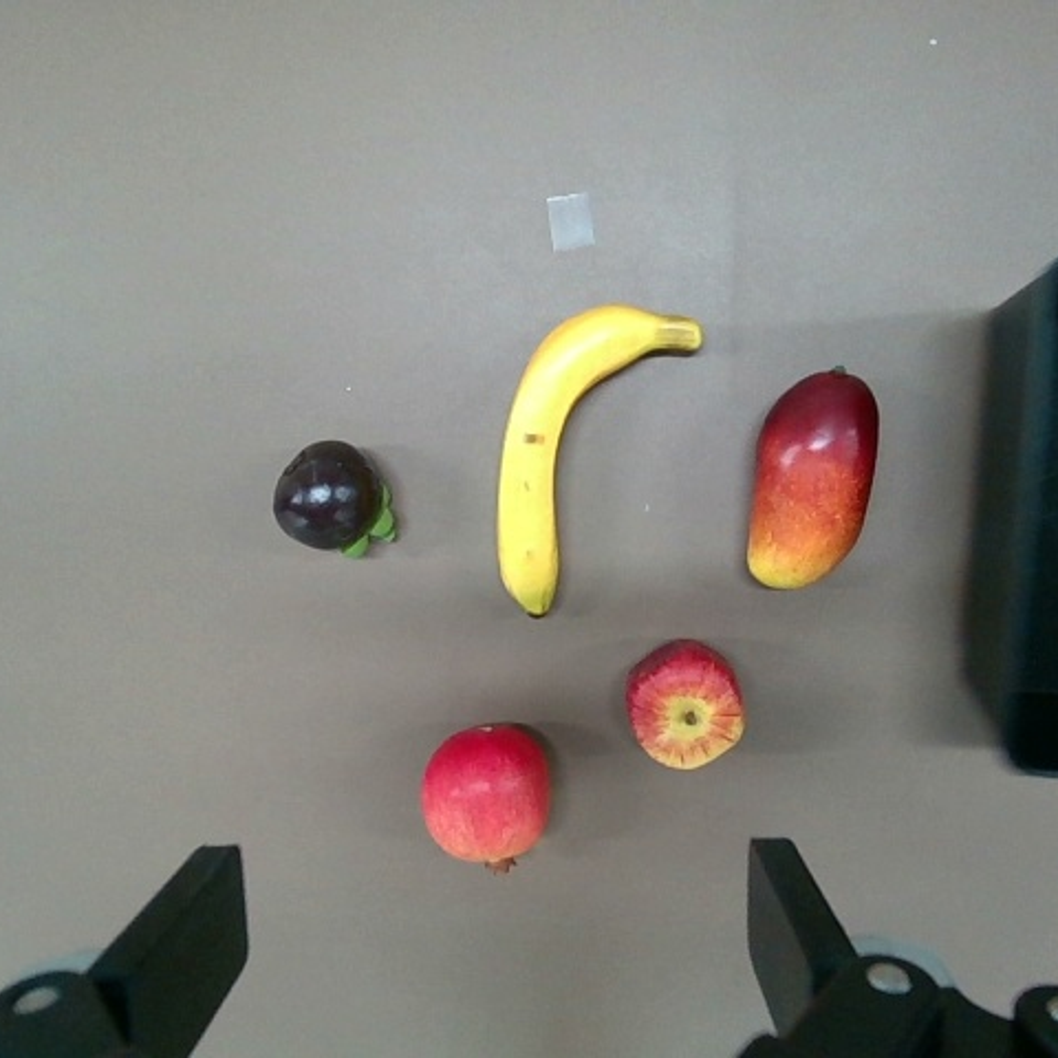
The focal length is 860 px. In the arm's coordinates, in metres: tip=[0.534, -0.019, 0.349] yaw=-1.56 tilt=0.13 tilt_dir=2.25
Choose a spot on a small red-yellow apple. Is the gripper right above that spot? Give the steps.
Small red-yellow apple: pixel (686, 704)
Going straight down, the gripper lands at: (598, 543)
Gap right in the image ≈ 0.050 m
Gap up in the image ≈ -0.079 m
Image right, in the arm's axes = (cos(yaw), sin(yaw)) = (cos(-1.56), sin(-1.56)) = (0.011, -1.000)
Image up, in the arm's axes = (-sin(yaw), cos(yaw)) = (1.000, 0.011)
Move = gap right * image right + gap up * image up = 0.050 * (0.011, -1.000) + (-0.079) * (1.000, 0.011) = (-0.078, -0.051) m
New position = tip + move = (0.534, -0.019) + (-0.078, -0.051) = (0.456, -0.070) m
Distance to move = sqrt((-0.078)^2 + (-0.051)^2) = 0.093 m
Lined up (within 0.02 m)? 0.093 >= 0.02, so no
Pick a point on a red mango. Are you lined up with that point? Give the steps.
Red mango: pixel (814, 479)
Going straight down, the gripper lands at: (598, 543)
Gap right in the image ≈ 0.114 m
Gap up in the image ≈ 0.043 m
Image right, in the arm's axes = (cos(yaw), sin(yaw)) = (cos(-1.56), sin(-1.56)) = (0.011, -1.000)
Image up, in the arm's axes = (-sin(yaw), cos(yaw)) = (1.000, 0.011)
Move = gap right * image right + gap up * image up = 0.114 * (0.011, -1.000) + 0.043 * (1.000, 0.011) = (0.044, -0.114) m
New position = tip + move = (0.534, -0.019) + (0.044, -0.114) = (0.578, -0.133) m
Distance to move = sqrt(0.044^2 + (-0.114)^2) = 0.122 m
Lined up (within 0.02 m)? 0.122 >= 0.02, so no
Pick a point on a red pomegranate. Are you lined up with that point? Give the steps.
Red pomegranate: pixel (488, 794)
Going straight down, the gripper lands at: (598, 543)
Gap right in the image ≈ -0.059 m
Gap up in the image ≈ -0.130 m
Image right, in the arm's axes = (cos(yaw), sin(yaw)) = (cos(-1.56), sin(-1.56)) = (0.011, -1.000)
Image up, in the arm's axes = (-sin(yaw), cos(yaw)) = (1.000, 0.011)
Move = gap right * image right + gap up * image up = -0.059 * (0.011, -1.000) + (-0.130) * (1.000, 0.011) = (-0.131, 0.058) m
New position = tip + move = (0.534, -0.019) + (-0.131, 0.058) = (0.403, 0.039) m
Distance to move = sqrt((-0.131)^2 + 0.058^2) = 0.143 m
Lined up (within 0.02 m)? 0.143 >= 0.02, so no
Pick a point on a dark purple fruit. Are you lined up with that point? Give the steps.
Dark purple fruit: pixel (329, 497)
Going straight down, the gripper lands at: (598, 543)
Gap right in the image ≈ -0.144 m
Gap up in the image ≈ 0.036 m
Image right, in the arm's axes = (cos(yaw), sin(yaw)) = (cos(-1.56), sin(-1.56)) = (0.011, -1.000)
Image up, in the arm's axes = (-sin(yaw), cos(yaw)) = (1.000, 0.011)
Move = gap right * image right + gap up * image up = -0.144 * (0.011, -1.000) + 0.036 * (1.000, 0.011) = (0.034, 0.144) m
New position = tip + move = (0.534, -0.019) + (0.034, 0.144) = (0.568, 0.125) m
Distance to move = sqrt(0.034^2 + 0.144^2) = 0.148 m
Lined up (within 0.02 m)? 0.148 >= 0.02, so no
